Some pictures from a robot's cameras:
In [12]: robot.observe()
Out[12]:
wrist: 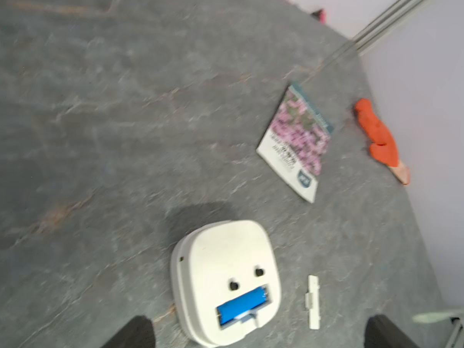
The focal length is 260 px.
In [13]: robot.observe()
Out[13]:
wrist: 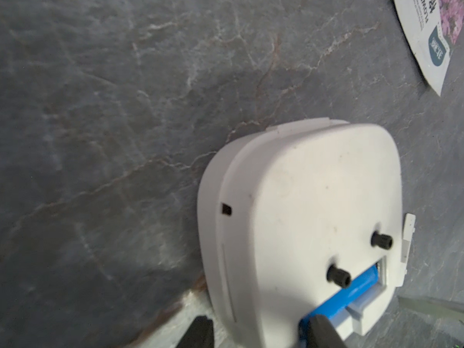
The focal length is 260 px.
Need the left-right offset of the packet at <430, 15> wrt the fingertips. About 0.129 meters right, I think.
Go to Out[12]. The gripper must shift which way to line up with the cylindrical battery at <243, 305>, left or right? It's left for the cylindrical battery at <243, 305>.
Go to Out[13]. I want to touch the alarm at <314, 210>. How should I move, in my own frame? 0.020 meters right, 0.040 meters up and 0.013 meters forward in the hand's frame.
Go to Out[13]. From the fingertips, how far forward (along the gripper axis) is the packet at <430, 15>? I'd say 0.160 meters.
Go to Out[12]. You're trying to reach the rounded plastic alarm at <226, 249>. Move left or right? Left, that's it.
